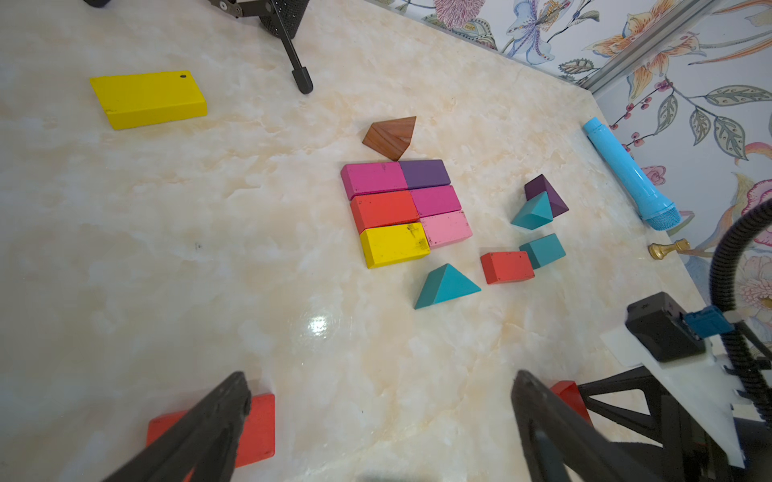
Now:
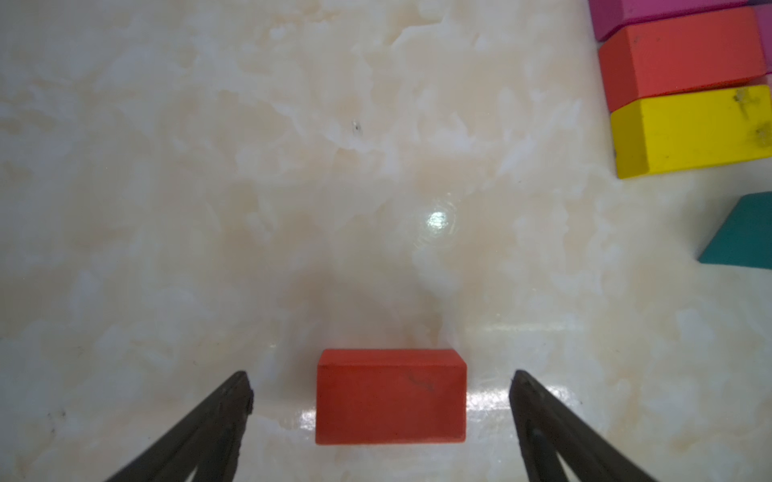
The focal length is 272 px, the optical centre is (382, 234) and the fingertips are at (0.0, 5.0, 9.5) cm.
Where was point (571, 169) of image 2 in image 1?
[342, 265]
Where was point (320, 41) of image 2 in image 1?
[174, 195]
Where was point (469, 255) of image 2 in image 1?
[281, 323]
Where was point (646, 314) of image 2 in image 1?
[393, 343]
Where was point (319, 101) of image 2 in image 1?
[170, 231]
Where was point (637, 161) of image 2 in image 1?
[371, 258]
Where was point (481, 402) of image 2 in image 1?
[293, 428]
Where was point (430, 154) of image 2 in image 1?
[252, 261]
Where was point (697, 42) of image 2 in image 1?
[387, 204]
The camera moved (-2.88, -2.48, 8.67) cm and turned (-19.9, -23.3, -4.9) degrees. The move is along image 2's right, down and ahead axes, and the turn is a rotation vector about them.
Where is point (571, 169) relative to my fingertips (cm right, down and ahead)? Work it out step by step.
Same point in image 1: (342, 265)
Lens distortion: small
Corrected for the turn = (342, 265) rotated by (19.9, 23.3, 4.9) degrees = (458, 169)
Shift in x = 458 - 571 = -113 px
Pixels from centre = 458 - 382 = 76 px
Depth = (focal length × move right - pixels from centre × move ahead) / shift = (272 × (-2.88) - 76 × 8.67) / (-113) = (-783.36 - 658.92) / (-113) = -1442.28 / (-113) = 12.8 cm
Right of the camera ≈ 9.0 cm
Down from the camera ≈ -2.9 cm
Offset = (right, down, depth) - fingertips = (9.0, -2.9, 12.8) - (0.0, 5.0, 9.5) = (9.0, -7.9, 3.3) cm
If I closed now, would that point be between the fingertips? no
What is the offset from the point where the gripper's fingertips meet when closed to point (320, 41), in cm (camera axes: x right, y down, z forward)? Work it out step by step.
Same point in image 1: (174, 195)
Lens distortion: small, but non-square pixels can throw off triangulation
Estimated depth ≈ 12.1 cm
Right of the camera ≈ -2.8 cm
Down from the camera ≈ -8.1 cm
Offset = (right, down, depth) - fingertips = (-2.8, -8.1, 12.1) - (0.0, 5.0, 9.5) = (-2.8, -13.1, 2.6) cm
If I closed now, would that point be between the fingertips? no
